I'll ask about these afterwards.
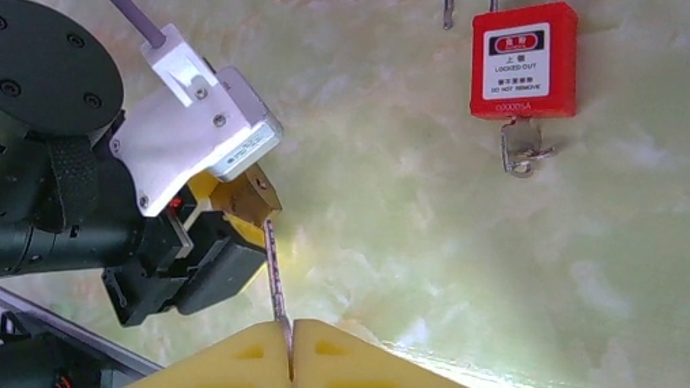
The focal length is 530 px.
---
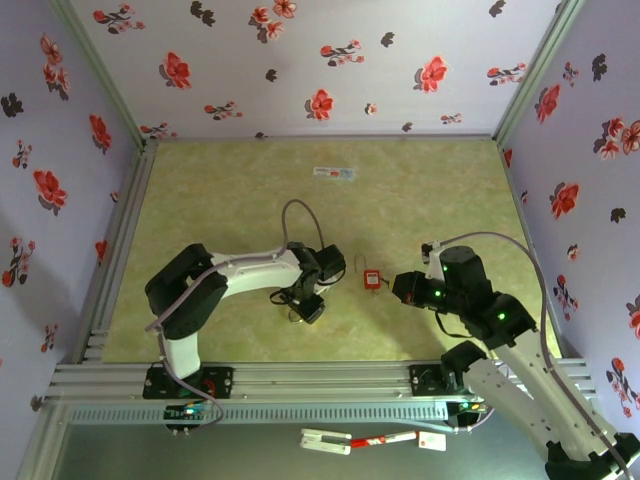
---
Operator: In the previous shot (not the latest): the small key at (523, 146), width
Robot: 21 millimetres
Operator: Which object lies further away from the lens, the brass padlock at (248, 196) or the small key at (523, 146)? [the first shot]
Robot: the brass padlock
